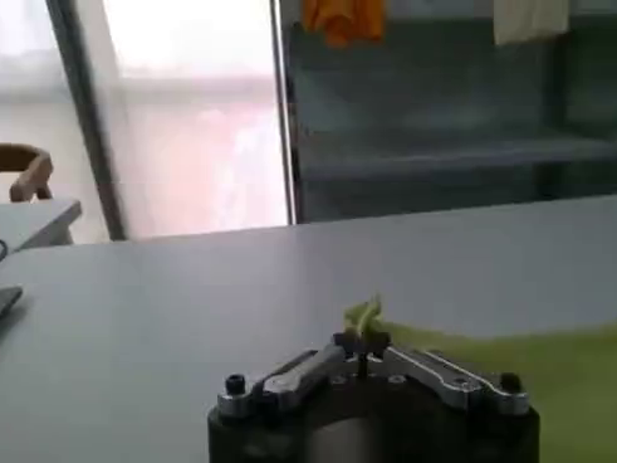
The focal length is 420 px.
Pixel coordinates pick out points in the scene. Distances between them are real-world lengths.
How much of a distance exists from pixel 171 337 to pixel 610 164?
1334 mm

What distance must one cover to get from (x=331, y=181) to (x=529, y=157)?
61.1 cm

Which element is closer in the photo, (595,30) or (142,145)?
(595,30)

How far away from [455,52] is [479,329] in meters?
1.243

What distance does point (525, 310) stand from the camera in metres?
0.321

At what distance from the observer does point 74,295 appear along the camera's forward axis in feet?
1.295

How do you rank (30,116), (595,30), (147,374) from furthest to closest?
1. (30,116)
2. (595,30)
3. (147,374)

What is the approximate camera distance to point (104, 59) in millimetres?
1460

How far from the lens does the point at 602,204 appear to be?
0.518 meters

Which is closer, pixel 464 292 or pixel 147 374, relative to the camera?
pixel 147 374

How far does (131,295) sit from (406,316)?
248 millimetres

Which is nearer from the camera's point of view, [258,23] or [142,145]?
[258,23]

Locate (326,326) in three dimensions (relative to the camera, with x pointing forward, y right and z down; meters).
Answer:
(0.323, 0.014, 0.074)

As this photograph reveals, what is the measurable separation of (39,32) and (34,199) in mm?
599

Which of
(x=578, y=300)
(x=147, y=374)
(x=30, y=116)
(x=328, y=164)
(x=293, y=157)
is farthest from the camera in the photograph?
(x=30, y=116)

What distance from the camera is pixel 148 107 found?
1521mm

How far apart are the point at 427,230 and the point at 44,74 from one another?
5.053 feet

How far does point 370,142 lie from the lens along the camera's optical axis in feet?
3.971

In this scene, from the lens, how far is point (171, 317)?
348mm

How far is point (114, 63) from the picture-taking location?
4.809 feet

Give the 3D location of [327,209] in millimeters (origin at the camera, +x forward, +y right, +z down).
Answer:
(1436, 68, -76)

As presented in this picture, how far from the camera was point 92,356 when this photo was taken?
0.309m

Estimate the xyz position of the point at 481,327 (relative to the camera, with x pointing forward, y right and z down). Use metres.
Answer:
(0.304, 0.131, 0.072)
